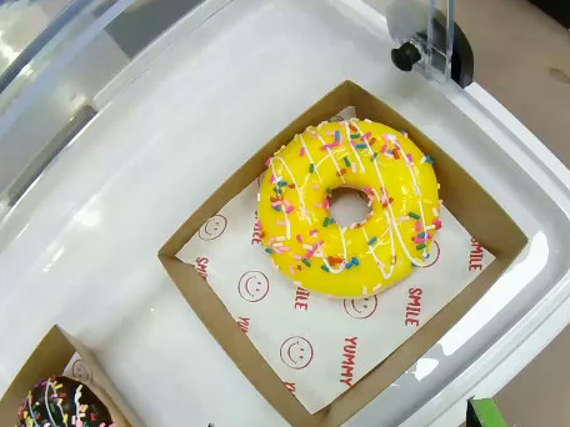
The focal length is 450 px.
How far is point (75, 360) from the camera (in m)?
0.261
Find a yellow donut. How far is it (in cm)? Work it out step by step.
Pixel: (328, 257)
Edge pixels: (260, 219), (438, 196)
Size in the image = sqrt((438 - 260)**2 + (219 - 196)**2) = 179 px
Physical size ~ 8.8 cm
Depth = focal length * physical size / size in the image = 450 * 8.8 / 179 = 22.1 cm
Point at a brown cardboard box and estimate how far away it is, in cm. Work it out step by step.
Pixel: (469, 204)
Edge pixels: (230, 356), (444, 153)
Size in the image = sqrt((444 - 230)**2 + (356 - 153)**2) = 295 px
Physical size ~ 15.2 cm
Depth = focal length * physical size / size in the image = 450 * 15.2 / 295 = 23.2 cm
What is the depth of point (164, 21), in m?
0.263
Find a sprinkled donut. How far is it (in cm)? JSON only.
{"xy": [66, 416], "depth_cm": 22.3}
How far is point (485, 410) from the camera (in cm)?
12.3
